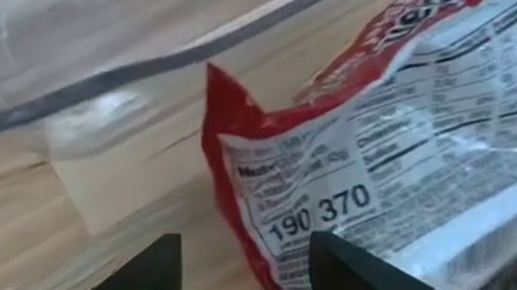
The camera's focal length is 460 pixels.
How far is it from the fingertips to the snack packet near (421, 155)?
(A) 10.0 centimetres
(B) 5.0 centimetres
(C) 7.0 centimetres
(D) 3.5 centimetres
B
